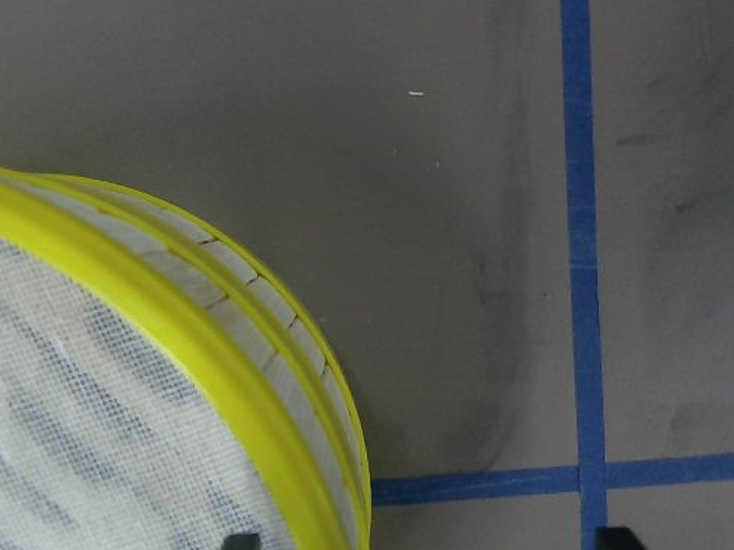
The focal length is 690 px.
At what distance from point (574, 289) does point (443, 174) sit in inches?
2.43

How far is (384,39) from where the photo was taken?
239 millimetres

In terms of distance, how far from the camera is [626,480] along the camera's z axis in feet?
0.817

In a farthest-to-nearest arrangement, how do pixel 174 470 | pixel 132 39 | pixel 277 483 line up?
pixel 132 39
pixel 174 470
pixel 277 483

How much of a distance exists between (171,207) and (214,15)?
0.218ft

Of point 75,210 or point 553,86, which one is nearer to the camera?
point 75,210

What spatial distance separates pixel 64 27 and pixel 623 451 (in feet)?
0.803

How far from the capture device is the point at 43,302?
157mm

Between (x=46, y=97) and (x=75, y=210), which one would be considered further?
(x=46, y=97)

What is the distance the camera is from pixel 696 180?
243 millimetres

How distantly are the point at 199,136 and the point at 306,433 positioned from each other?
0.136 meters

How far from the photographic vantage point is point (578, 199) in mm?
243

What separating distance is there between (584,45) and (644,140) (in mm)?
39

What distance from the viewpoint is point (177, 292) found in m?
0.124

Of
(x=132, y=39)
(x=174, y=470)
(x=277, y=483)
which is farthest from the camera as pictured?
(x=132, y=39)

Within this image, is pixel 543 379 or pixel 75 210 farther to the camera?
pixel 543 379

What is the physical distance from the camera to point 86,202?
0.142 metres

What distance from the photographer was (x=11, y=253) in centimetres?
15.6

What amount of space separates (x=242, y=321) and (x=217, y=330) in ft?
0.069

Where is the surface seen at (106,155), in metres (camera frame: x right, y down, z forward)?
(-0.089, -0.041, 0.239)

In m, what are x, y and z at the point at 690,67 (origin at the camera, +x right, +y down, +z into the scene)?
(0.112, -0.072, 0.241)

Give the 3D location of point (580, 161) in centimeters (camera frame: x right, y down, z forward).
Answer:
(7.4, -4.0, 24.2)

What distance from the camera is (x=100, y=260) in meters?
0.120
